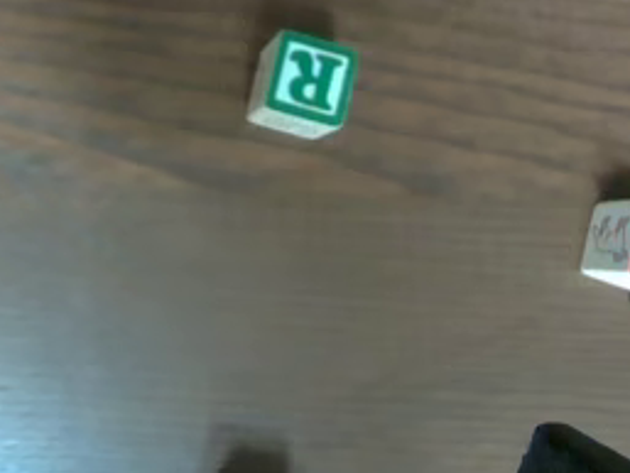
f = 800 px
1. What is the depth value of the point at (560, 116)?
That's 0.349 metres.
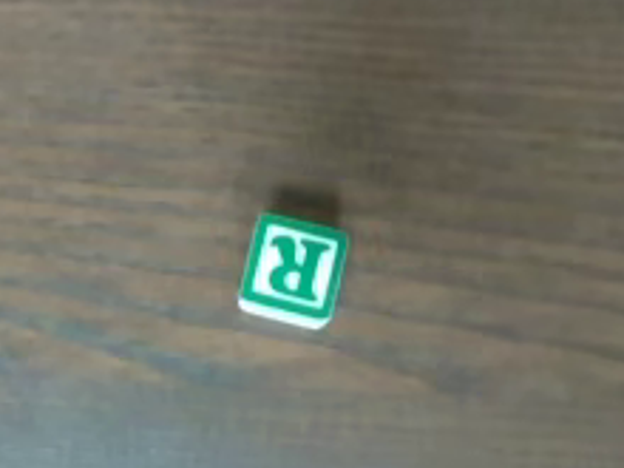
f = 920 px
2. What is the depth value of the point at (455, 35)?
That's 0.349 metres.
